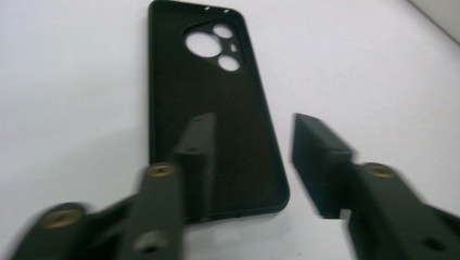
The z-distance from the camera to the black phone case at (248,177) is 15 centimeters.
